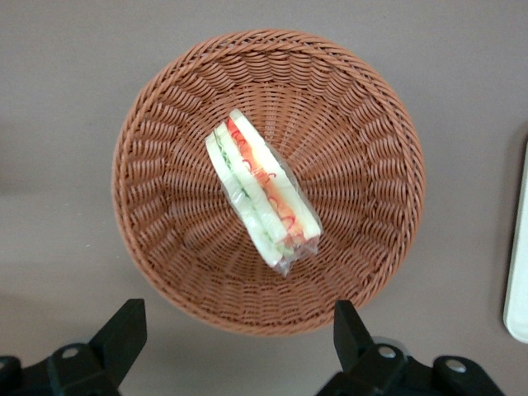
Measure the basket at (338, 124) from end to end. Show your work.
Real size ≈ 28.6 cm
Endpoints: (112, 182), (423, 182)
Apparent size = 423 - 112 = 311 px
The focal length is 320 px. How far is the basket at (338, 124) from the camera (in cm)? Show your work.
Distance = focal length · real size / apparent size = 320 · 28.6 / 311 = 29.4 cm
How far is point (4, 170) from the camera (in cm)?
35.1
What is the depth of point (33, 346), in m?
0.40
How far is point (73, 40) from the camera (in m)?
0.32
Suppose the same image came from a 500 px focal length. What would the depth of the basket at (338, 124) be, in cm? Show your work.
Distance = focal length · real size / apparent size = 500 · 28.6 / 311 = 46.0 cm
